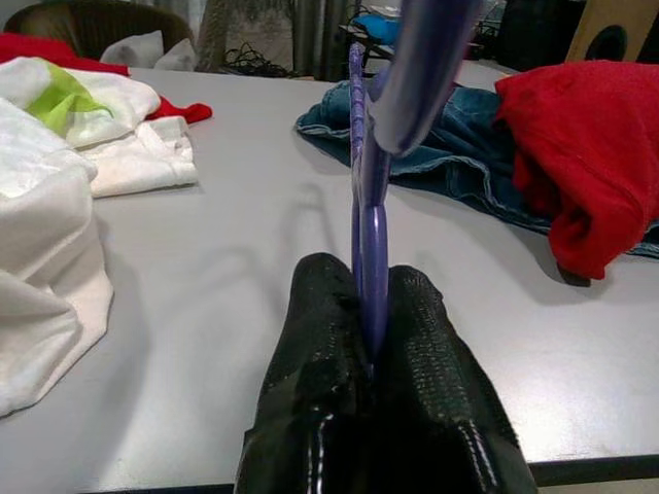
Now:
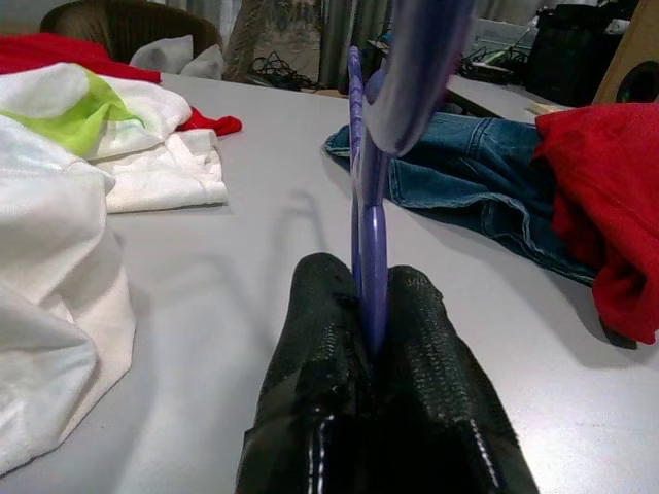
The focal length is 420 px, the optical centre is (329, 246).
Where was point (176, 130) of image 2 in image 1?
[145, 119]
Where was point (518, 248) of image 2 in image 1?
[482, 206]
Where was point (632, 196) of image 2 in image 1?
[581, 145]
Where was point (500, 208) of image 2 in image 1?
[463, 169]
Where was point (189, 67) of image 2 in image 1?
[161, 62]
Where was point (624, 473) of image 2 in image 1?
[570, 388]
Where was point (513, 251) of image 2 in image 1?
[477, 209]
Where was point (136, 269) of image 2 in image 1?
[110, 247]
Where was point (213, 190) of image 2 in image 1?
[184, 173]
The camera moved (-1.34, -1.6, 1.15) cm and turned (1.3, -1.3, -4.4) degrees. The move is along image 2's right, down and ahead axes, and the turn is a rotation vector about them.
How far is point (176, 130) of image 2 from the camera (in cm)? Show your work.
Match in image 1: (145, 119)
Lens distortion: small
Corrected for the turn = (145, 119) rotated by (-1.3, 1.3, 4.4) degrees = (167, 117)
Parallax in y = 117 − 130 = -13 px
Pixels from centre = 117 − 246 = -129 px
Depth = (focal length × move down − pixels from centre × move ahead) / parallax = (420 × (-1.6) − (-129) × 1.15) / (-13) = (-672 − (-148.35)) / (-13) = -523.65 / (-13) = 40.3 cm
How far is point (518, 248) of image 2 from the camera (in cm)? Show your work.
Match in image 1: (482, 206)
Lens distortion: small
Corrected for the turn = (482, 206) rotated by (-1.3, 1.3, 4.4) degrees = (495, 228)
Parallax in x = 495 − 518 = -23 px
Pixels from centre = 495 − 329 = 166 px
Depth = (focal length × move right − pixels from centre × move ahead) / parallax = (420 × (-1.34) − 166 × 1.15) / (-23) = (-562.8 − 190.9) / (-23) = -753.7 / (-23) = 32.8 cm
